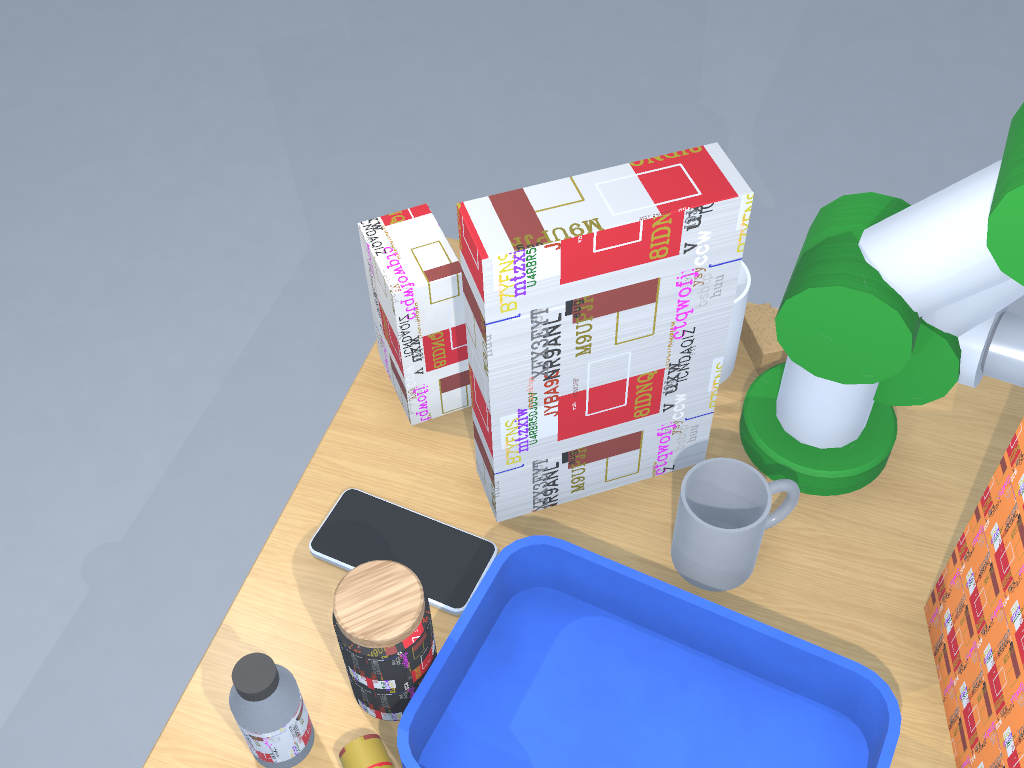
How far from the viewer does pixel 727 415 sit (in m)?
1.050

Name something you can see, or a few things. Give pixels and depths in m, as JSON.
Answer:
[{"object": "bottle", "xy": [270, 712], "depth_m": 0.782}, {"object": "jar", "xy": [384, 635], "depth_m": 0.767}]

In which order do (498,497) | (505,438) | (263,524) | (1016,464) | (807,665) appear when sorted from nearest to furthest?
(1016,464) < (807,665) < (505,438) < (498,497) < (263,524)

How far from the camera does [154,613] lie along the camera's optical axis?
1656 mm

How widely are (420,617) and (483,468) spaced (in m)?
0.212

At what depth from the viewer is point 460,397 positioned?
1.047m

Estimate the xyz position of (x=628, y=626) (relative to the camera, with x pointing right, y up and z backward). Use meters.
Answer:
(0.093, -0.194, -0.911)

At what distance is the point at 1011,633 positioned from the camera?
0.739m

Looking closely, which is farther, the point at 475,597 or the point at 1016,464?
the point at 475,597

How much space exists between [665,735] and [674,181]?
408 millimetres

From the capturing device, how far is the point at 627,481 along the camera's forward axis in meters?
0.998

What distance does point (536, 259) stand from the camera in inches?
29.77

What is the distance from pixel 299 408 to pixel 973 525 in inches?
50.51

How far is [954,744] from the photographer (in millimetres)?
840

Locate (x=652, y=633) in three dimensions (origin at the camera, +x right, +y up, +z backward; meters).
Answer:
(0.112, -0.199, -0.906)

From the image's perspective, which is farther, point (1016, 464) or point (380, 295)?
point (380, 295)

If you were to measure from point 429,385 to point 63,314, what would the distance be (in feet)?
4.168

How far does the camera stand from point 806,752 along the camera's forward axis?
2.761ft
